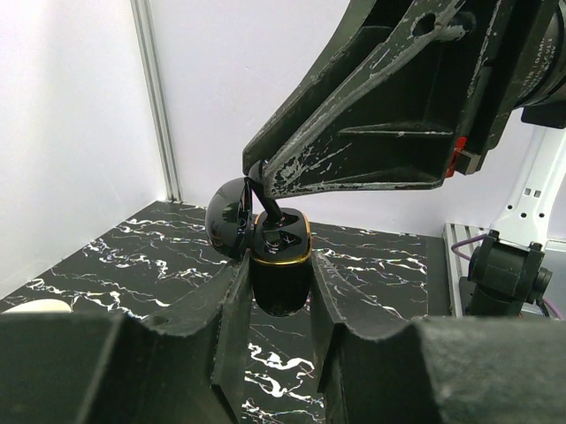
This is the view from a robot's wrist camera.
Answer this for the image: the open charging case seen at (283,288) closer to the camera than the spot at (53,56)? Yes.
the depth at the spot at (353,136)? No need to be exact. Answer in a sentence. The estimated depth of the spot at (353,136) from the camera is 14 cm.
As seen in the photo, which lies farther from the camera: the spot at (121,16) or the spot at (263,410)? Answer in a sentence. Depth comparison of the spot at (121,16) and the spot at (263,410): the farther is the spot at (121,16).
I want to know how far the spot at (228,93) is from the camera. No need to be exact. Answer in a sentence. Along the camera's viewing axis, the spot at (228,93) is 82 cm out.
